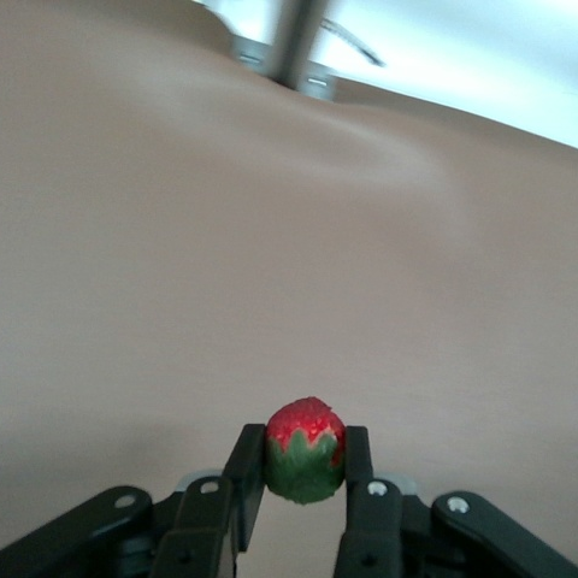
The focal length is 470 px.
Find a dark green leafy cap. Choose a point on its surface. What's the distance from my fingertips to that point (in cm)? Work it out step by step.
Where the fingertips would meet: at (304, 470), depth ~ 16.4 cm
Dark green leafy cap: at (304, 450), depth ~ 13.9 cm
Ahead = object depth - fingertip depth = 13.9 - 16.4 = -2.5 cm
Right of the fingertips ~ 0.1 cm
Down from the fingertips ~ -1.6 cm
Total distance = sqrt(ahead**2 + right**2 + down**2) = sqrt((-2.5)**2 + 0.1**2 + (-1.6)**2) = 3.0 cm
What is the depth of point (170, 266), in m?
0.323
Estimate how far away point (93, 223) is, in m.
0.316
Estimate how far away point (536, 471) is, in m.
0.362
